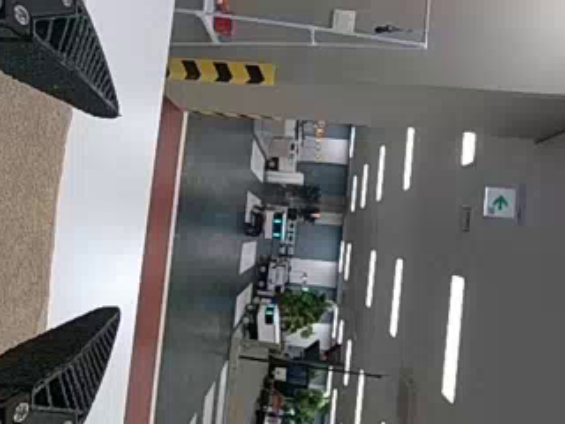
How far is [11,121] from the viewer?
1.005 ft

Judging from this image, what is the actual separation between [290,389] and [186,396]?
8.46 meters

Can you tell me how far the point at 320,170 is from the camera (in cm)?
1155.8

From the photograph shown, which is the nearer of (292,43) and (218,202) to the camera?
(292,43)

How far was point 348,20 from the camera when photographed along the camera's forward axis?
7.077 feet

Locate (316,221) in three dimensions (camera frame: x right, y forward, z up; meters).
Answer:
(1.011, 11.488, -0.288)

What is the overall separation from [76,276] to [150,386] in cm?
299.1

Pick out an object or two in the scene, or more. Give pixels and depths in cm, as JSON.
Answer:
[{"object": "towel", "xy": [4, 212], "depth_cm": 30.8}]

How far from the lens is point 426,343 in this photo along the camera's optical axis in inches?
189.89

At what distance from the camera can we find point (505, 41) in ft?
6.88

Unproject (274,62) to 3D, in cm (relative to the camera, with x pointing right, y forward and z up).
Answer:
(-4.8, 218.4, 85.3)

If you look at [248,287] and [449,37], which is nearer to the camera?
[449,37]

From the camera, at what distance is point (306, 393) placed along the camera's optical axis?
11556 millimetres

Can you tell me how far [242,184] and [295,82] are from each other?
13.488 ft

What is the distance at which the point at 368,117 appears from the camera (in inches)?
106.71

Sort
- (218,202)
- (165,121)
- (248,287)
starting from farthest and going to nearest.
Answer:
(248,287)
(218,202)
(165,121)

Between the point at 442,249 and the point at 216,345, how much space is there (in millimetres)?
3245

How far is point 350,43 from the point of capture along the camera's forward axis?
2.15 metres
